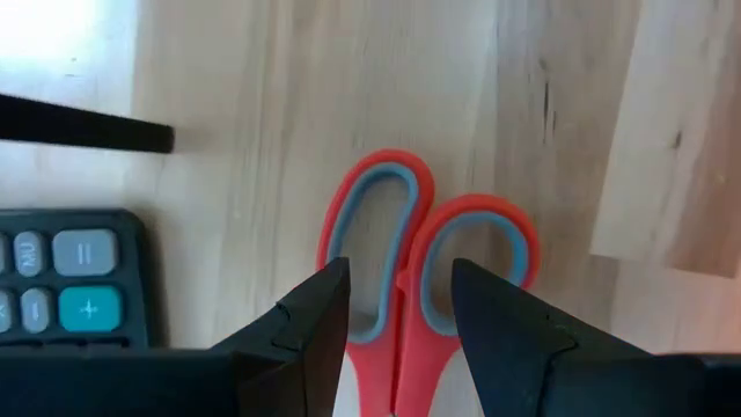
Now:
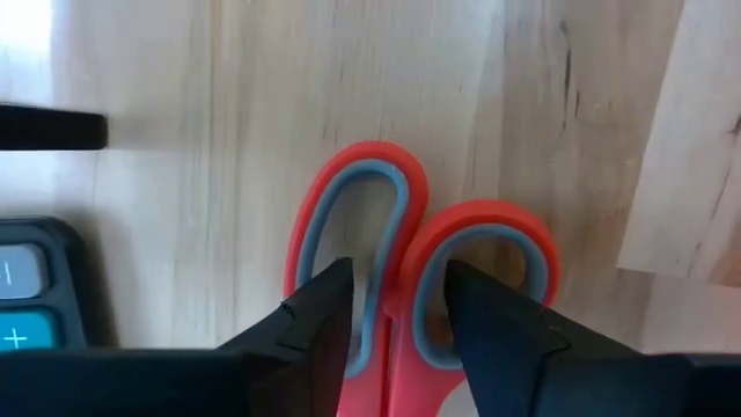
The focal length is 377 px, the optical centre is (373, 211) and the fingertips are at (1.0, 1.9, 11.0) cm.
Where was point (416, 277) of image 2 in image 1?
[426, 257]
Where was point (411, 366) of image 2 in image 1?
[419, 333]
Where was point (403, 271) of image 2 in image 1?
[415, 253]
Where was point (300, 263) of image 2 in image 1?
[330, 249]
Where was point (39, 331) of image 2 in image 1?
[109, 304]
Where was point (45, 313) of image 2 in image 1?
[114, 289]
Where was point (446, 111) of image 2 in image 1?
[451, 126]
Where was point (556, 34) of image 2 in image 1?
[537, 68]
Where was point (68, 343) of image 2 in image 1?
[130, 317]
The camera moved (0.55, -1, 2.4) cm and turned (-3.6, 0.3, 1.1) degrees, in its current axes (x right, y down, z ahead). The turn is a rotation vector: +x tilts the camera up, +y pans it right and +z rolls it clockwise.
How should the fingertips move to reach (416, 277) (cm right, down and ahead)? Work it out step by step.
Match in image 1: (426, 257)
Lens distortion: small
With the camera's turn undone = (426, 257) rotated by (3.6, -0.3, -1.1) degrees = (424, 232)
Parallax in y = 232 − 277 = -45 px
Pixels from centre = 232 − 211 = 21 px
Depth = (focal length × move down − pixels from centre × move ahead) / parallax = (377 × (-1) − 21 × 2.4) / (-45) = (-377 − 50.4) / (-45) = -427.4 / (-45) = 9.5 cm
Right of the camera = (x − centre x) × depth / focal length = (416 − 373) × 9.5 / 377 = 1.1 cm
Down from the camera = (y − centre y) × depth / focal length = (277 − 211) × 9.5 / 377 = 1.7 cm
From the fingertips = (right, down, depth) − fingertips = (1.1, 1.7, 9.5) − (1.0, 1.9, 11.0) = (0.1, -0.2, -1.5) cm
Between the fingers? yes
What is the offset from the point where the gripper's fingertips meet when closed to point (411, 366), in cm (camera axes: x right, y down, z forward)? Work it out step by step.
Match in image 1: (419, 333)
Lens distortion: small
With the camera's turn undone = (419, 333) rotated by (3.6, -0.3, -1.1) degrees = (418, 306)
Parallax in y = 306 − 366 = -60 px
Pixels from centre = 306 − 211 = 95 px
Depth = (focal length × move down − pixels from centre × move ahead) / parallax = (377 × (-1) − 95 × 2.4) / (-60) = (-377 − 228) / (-60) = -605 / (-60) = 10.1 cm
Right of the camera = (x − centre x) × depth / focal length = (411 − 373) × 10.1 / 377 = 1.0 cm
Down from the camera = (y − centre y) × depth / focal length = (366 − 211) × 10.1 / 377 = 4.2 cm
From the fingertips = (right, down, depth) − fingertips = (1.0, 4.2, 10.1) − (1.0, 1.9, 11.0) = (0.0, 2.3, -0.9) cm
Between the fingers? no
